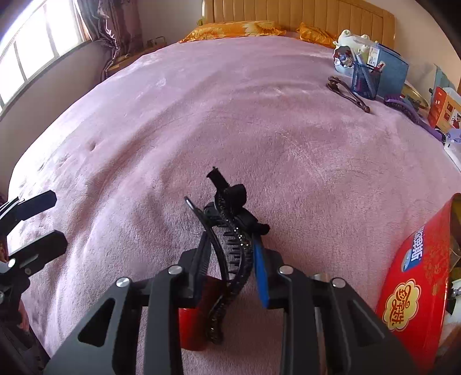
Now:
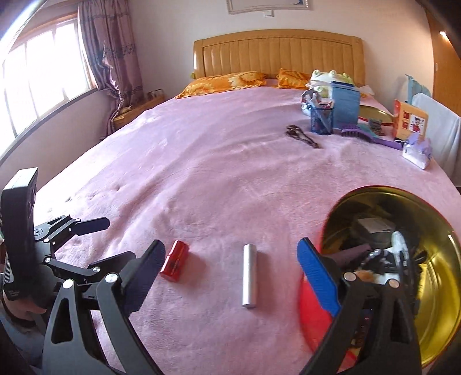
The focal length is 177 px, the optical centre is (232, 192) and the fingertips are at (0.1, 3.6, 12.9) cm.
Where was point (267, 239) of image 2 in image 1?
[341, 256]
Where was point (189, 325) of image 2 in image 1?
out of view
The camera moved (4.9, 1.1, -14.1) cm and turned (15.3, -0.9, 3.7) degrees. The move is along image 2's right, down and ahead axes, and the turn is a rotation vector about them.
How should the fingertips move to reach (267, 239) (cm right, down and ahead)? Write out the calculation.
In image 1: (341, 256)
Lens distortion: too large to triangulate
Estimated depth ~ 24.3 cm
Right of the camera ~ 5.0 cm
Down from the camera ~ 6.8 cm
Offset = (right, down, depth) - fingertips = (5.0, 6.8, 24.3) - (0.1, 3.6, 12.9) = (4.9, 3.2, 11.4) cm
Would closing now pinch that exact spot? no
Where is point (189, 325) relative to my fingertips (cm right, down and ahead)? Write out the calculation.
In image 1: out of view, so can't triangulate
Estimated depth ~ 15.1 cm
Right of the camera ~ -4.8 cm
Down from the camera ~ 14.8 cm
Offset = (right, down, depth) - fingertips = (-4.8, 14.8, 15.1) - (0.1, 3.6, 12.9) = (-4.9, 11.2, 2.2) cm
Would closing now pinch that exact spot? no
